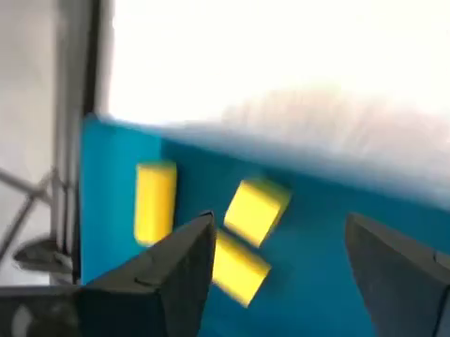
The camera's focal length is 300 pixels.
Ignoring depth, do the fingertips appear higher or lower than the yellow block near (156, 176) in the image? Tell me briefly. The fingertips are lower in the image.
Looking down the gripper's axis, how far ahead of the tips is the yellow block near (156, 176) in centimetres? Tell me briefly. Roughly 12.9 cm.
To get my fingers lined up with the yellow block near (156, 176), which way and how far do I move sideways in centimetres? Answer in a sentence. That's 8.9 cm to the left.
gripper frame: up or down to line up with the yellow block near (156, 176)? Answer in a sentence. You'd move down.
